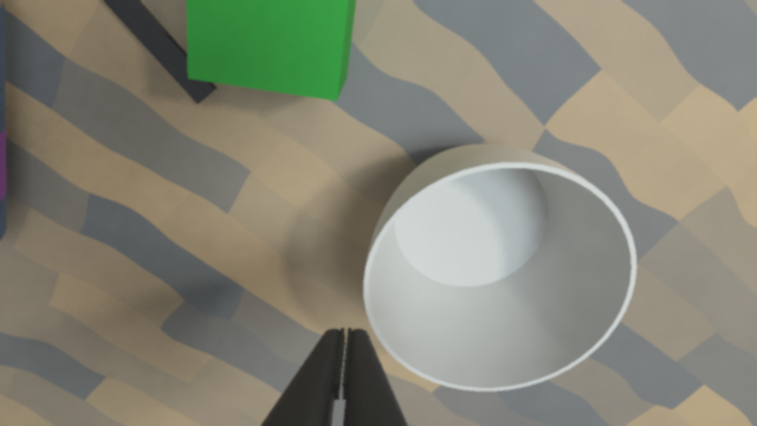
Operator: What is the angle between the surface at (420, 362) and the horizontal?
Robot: 87°.
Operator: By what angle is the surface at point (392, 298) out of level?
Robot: 79°.
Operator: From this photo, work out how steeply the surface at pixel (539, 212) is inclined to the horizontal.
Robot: 0°.
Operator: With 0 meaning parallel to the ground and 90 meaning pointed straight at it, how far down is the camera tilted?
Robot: 65°.
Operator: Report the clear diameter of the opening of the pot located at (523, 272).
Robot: 98 mm.
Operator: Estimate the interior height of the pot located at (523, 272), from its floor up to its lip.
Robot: 59 mm.
